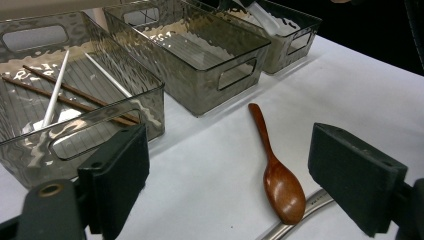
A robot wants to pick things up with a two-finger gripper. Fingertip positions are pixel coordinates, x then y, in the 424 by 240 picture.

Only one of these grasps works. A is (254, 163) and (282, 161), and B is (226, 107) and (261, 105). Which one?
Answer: A

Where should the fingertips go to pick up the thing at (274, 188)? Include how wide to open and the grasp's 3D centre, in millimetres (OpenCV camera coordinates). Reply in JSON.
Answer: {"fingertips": [[254, 153], [279, 151]], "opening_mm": 33, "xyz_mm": [69, 40, 271]}

